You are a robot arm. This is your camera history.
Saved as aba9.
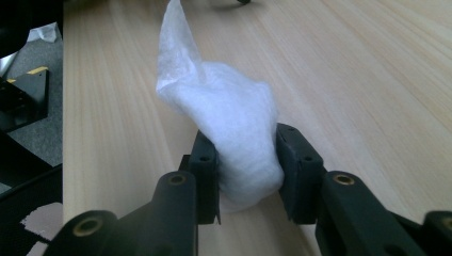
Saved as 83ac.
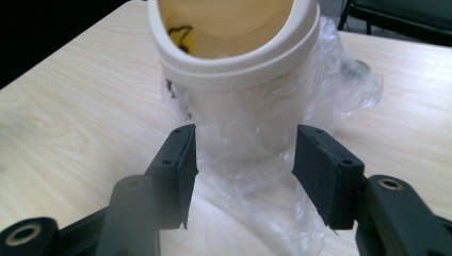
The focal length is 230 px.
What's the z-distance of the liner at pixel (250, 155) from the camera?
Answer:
21.4 centimetres.
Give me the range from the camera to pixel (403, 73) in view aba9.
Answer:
12.8 centimetres.
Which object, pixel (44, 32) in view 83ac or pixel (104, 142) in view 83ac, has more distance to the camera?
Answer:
Pixel (44, 32) in view 83ac.
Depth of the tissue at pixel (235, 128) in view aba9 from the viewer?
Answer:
8.4 centimetres.
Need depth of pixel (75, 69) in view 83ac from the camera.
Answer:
43.6 centimetres.
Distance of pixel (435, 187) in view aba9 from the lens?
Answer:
10.0 centimetres.
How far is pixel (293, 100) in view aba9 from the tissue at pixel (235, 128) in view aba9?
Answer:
6.2 centimetres.
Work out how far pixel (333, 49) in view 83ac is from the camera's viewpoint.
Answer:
17.4 centimetres.
